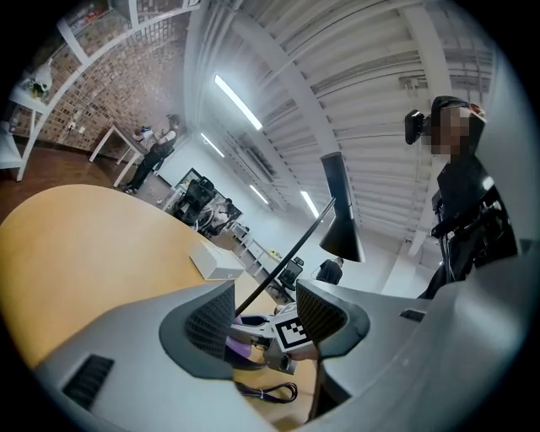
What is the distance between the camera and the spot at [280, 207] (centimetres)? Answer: 515.2 centimetres.
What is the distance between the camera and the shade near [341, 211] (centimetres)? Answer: 27.3 centimetres.
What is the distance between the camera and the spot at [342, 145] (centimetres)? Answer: 180.7 centimetres.
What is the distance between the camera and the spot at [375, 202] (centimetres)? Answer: 219.4 centimetres.
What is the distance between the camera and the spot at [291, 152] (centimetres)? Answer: 280.8 centimetres.
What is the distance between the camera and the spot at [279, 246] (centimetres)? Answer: 441.5 centimetres.
